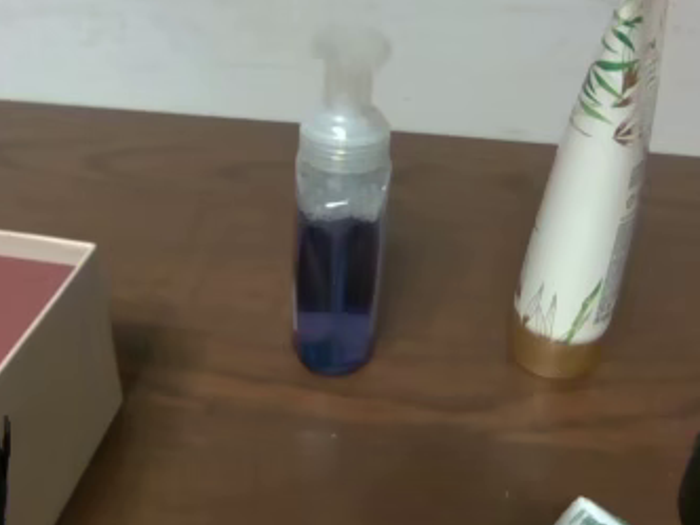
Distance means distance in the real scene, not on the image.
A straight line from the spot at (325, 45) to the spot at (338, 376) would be 33 centimetres long.
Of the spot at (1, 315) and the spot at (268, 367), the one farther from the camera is the spot at (268, 367).
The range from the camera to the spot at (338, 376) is 36 centimetres.
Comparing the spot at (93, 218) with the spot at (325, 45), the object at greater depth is the spot at (325, 45).
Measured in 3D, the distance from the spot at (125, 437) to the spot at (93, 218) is 20 centimetres.
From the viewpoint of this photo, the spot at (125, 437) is 31 centimetres away.
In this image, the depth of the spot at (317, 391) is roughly 35 centimetres.
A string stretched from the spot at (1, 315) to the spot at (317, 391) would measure 15 centimetres.
